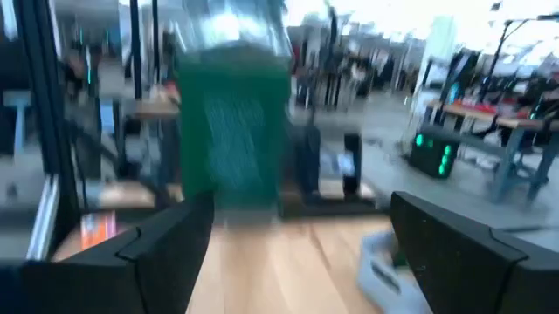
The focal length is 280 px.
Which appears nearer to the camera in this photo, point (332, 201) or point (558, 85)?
point (332, 201)

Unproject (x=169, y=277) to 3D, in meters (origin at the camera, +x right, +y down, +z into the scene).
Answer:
(-0.028, 0.032, 0.073)

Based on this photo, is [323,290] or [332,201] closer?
[323,290]

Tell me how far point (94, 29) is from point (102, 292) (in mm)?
3931

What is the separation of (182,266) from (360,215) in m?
0.69

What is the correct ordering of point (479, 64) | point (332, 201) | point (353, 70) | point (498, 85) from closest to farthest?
point (332, 201) < point (498, 85) < point (479, 64) < point (353, 70)

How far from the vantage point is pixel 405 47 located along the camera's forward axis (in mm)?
4597

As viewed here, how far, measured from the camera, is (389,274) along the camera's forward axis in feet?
1.38

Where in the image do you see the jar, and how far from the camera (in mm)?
[233,122], 113 mm

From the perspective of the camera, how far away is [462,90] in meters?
3.40

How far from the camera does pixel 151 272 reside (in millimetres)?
64

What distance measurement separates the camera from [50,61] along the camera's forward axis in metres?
0.46

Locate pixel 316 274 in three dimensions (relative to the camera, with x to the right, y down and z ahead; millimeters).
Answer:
(70, 215, 509)

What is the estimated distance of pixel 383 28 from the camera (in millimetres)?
4504

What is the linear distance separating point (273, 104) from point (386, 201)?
727 mm

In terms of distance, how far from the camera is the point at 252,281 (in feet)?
1.57

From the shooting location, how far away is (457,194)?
296.2 centimetres

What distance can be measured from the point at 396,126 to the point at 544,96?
2.00m
